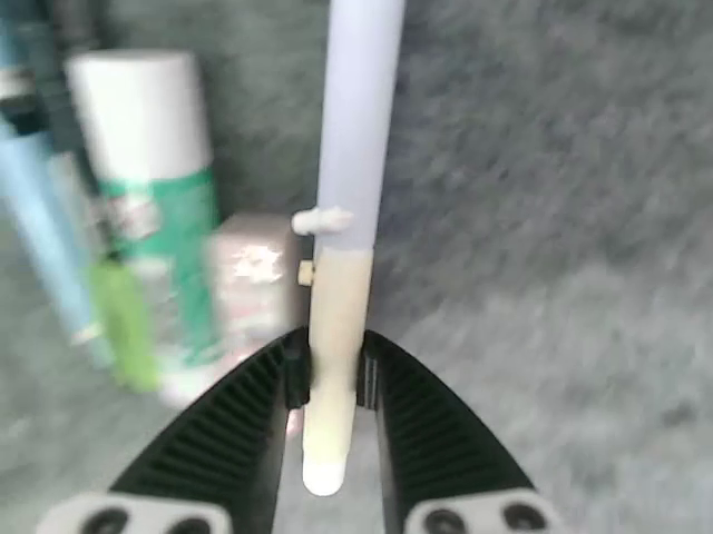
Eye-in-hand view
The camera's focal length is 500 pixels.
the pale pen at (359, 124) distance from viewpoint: 3.6 inches
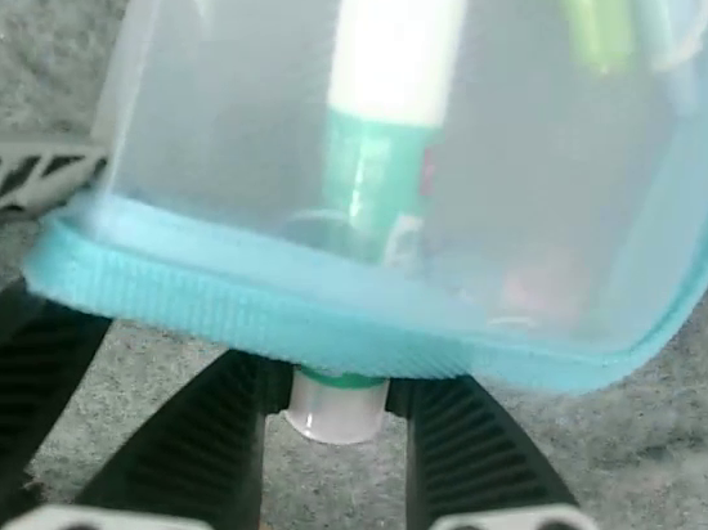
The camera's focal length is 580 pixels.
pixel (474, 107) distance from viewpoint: 6.0 inches
